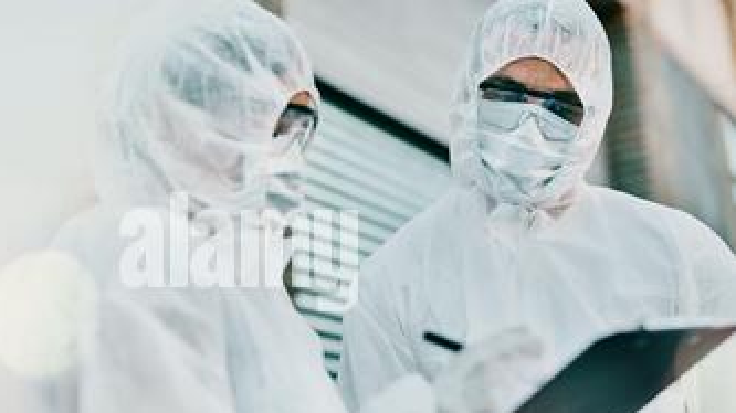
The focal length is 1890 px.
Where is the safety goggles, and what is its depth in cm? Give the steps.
Location: (538, 98)
Endpoints: (480, 85), (586, 111)
Size in pixels = sqrt((586 - 480)^2 + (111 - 85)^2) = 109 px
Real size: about 13.7 cm
Distance from the camera = focal length * real size / size in pixels = 1890 * 13.7 / 109 = 237.6 cm
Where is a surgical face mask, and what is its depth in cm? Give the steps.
Location: (524, 151)
Endpoints: (505, 102), (542, 202)
Size in pixels = sqrt((542 - 505)^2 + (202 - 102)^2) = 107 px
Real size: about 13.3 cm
Distance from the camera = focal length * real size / size in pixels = 1890 * 13.3 / 107 = 234.9 cm
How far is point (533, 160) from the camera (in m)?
2.35
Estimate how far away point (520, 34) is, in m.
2.38
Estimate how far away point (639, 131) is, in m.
2.75
